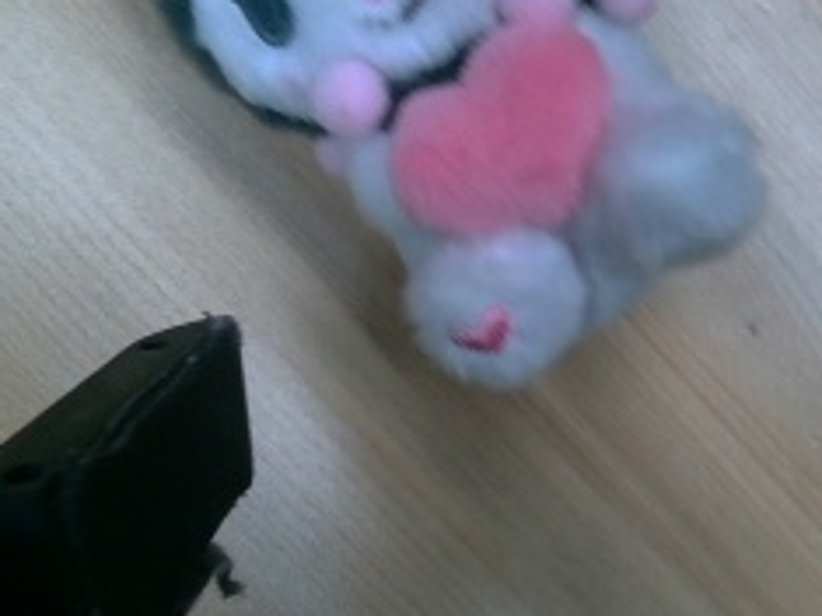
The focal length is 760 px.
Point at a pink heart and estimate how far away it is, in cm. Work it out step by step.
Position in the image: (494, 141)
Edges: (393, 140), (605, 118)
Size in pixels = √((605 − 393)² + (140 − 118)²) = 213 px
Physical size ≈ 2.7 cm
Distance from the camera = focal length × physical size ÷ size in pixels = 760 × 2.7 ÷ 213 = 9.6 cm
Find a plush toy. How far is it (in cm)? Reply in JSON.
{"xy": [414, 29], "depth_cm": 10.0}
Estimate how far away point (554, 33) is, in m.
0.096
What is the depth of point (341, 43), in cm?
10.1
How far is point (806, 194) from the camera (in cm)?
14.9
